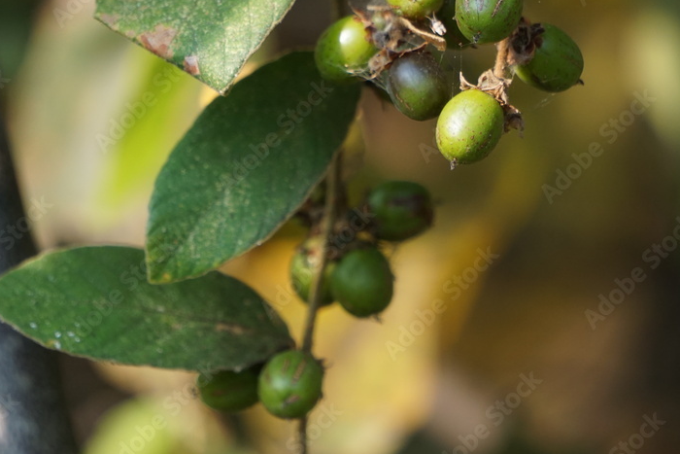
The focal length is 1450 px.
The vector from the cluster of green berries at x=338, y=284 to the green leaf at x=135, y=311 has a length of 3.5 centimetres.
The green leaf at x=135, y=311 is at a depth of 24.0 centimetres.
Seen from the camera, the surface at x=60, y=325 lies at a depth of 23.3 centimetres.
Measured point to point, the surface at x=134, y=272 and the surface at x=348, y=63 are 5.3 centimetres apart.
The image puts the cluster of green berries at x=338, y=284 at a depth of 24.8 centimetres.
Relative to the camera, the surface at x=226, y=192 sits at a depth of 23.0 centimetres.
The camera is separated from the surface at x=348, y=63 by 22.4 centimetres.
